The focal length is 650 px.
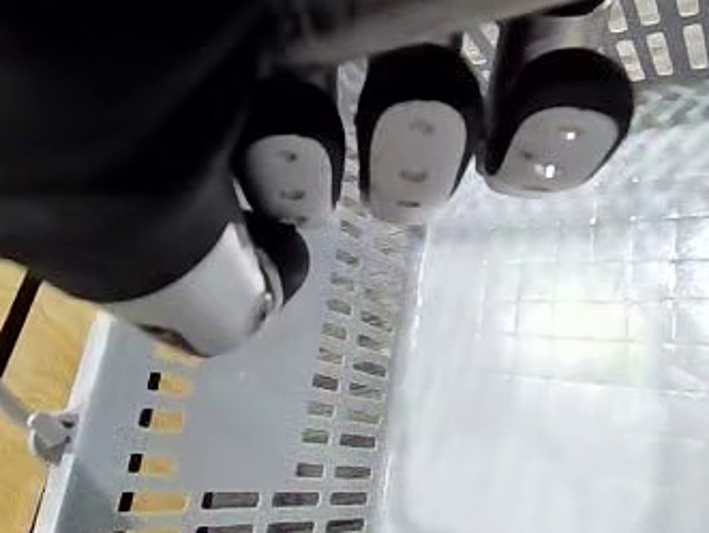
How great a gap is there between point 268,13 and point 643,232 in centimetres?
28.4

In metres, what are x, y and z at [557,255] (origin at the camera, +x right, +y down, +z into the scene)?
(0.101, -0.006, 0.332)

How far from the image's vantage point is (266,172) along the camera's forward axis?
8.9 centimetres

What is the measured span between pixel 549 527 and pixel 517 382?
0.215 feet

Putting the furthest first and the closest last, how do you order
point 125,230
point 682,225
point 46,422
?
point 682,225
point 46,422
point 125,230

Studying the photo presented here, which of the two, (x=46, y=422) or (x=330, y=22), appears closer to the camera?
(x=330, y=22)

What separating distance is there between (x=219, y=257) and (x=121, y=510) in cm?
18.5

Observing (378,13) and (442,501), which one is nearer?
(378,13)

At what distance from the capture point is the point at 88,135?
0.058 m

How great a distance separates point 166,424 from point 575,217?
0.724ft

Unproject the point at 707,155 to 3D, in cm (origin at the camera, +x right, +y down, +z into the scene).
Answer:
(15.9, -5.1, 30.4)

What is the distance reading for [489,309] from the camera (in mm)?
341

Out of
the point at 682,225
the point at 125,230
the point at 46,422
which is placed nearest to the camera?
the point at 125,230

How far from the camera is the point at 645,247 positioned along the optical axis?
0.312 m

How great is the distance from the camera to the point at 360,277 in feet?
1.120

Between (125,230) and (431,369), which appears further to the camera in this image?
(431,369)

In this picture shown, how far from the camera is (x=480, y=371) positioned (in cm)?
33.3

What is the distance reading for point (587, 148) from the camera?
0.094m

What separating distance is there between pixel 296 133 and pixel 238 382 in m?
0.202

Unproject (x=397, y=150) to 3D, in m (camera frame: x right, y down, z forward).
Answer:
(0.006, -0.017, 0.094)

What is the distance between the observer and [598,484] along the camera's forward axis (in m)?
0.299

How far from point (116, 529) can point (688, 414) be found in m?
0.238

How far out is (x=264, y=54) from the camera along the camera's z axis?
72mm
